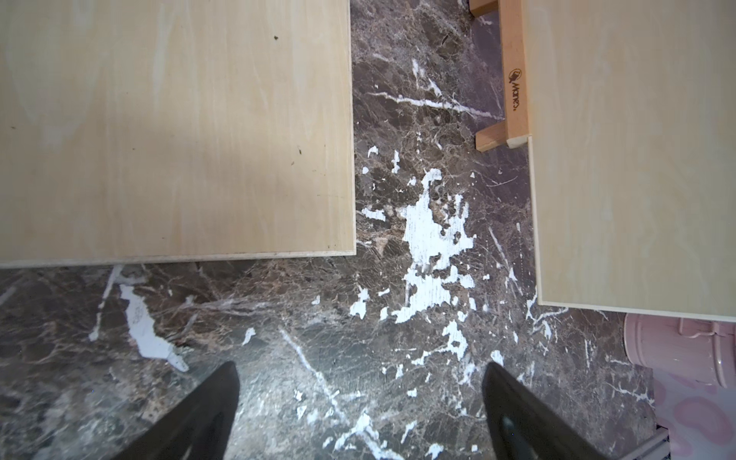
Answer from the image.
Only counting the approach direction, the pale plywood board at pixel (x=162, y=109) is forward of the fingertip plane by 4 inches.
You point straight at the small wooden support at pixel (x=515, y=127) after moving 6 inches to the right and 2 inches up.
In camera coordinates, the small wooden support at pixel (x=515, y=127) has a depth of 10 inches.
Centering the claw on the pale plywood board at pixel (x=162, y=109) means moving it 4 inches to the left and 3 inches up.
